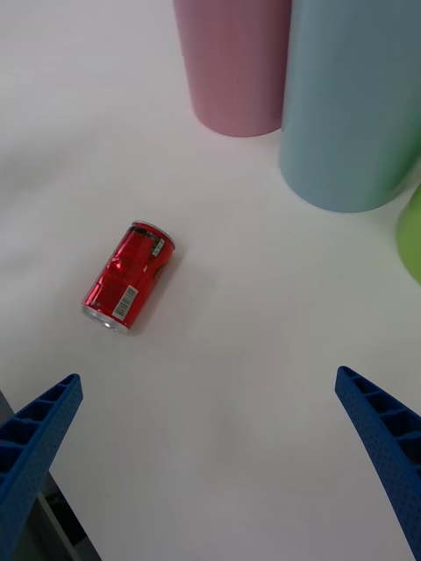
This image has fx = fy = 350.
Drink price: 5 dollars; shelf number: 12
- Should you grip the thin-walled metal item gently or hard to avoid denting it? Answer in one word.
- Gently
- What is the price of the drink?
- The drink costs 5 dollars.
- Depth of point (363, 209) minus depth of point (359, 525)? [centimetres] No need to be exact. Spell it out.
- eleven centimetres
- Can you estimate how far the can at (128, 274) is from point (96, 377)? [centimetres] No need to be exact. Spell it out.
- eleven centimetres
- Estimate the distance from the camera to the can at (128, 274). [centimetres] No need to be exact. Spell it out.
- thirty-three centimetres
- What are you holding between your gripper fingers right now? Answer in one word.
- Nothing
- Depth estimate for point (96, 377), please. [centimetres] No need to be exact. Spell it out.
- thirty-four centimetres
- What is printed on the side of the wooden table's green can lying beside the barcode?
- The can is red, not green.
